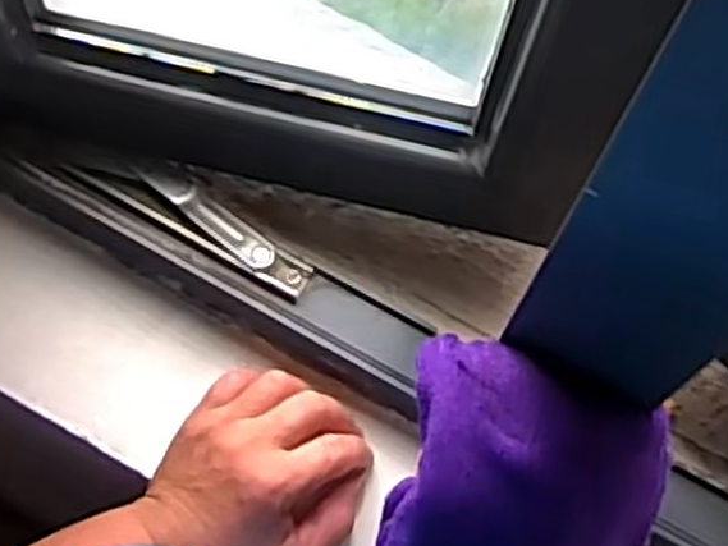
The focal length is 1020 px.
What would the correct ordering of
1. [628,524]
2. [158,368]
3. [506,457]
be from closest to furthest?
[506,457] → [628,524] → [158,368]

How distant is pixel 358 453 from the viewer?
0.52 meters

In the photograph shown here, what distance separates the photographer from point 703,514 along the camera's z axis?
1.799 ft

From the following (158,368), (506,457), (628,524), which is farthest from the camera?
(158,368)

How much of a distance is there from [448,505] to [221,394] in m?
0.17

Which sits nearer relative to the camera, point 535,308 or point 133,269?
point 535,308

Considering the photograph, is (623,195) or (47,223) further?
(47,223)

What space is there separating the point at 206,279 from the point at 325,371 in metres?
0.08

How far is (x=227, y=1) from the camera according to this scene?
63.9cm

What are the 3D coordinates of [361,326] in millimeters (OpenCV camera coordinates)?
(-1, 31, 577)

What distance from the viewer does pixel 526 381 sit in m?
0.40

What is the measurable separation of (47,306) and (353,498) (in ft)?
0.69

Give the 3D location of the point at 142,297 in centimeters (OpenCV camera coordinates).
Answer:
(-12.8, 1.5, 59.0)

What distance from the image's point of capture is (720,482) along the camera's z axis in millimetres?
551

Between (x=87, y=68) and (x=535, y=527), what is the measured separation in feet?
1.12

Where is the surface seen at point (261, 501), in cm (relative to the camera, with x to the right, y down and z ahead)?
(-5.0, 11.3, 49.3)

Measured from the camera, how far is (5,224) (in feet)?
1.99

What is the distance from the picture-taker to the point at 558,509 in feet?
1.34

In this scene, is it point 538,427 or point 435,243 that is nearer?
point 538,427

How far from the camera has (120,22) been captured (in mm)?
568

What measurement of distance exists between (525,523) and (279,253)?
23.8 cm

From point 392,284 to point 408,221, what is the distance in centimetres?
4.7

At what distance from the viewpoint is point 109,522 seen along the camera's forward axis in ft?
1.68
